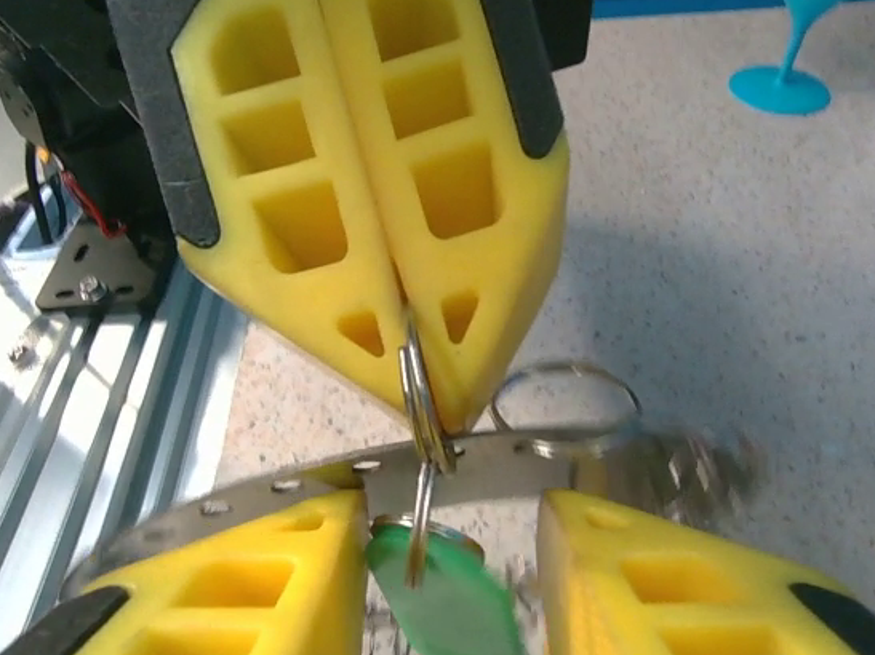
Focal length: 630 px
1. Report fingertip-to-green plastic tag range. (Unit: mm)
approx. 15 mm
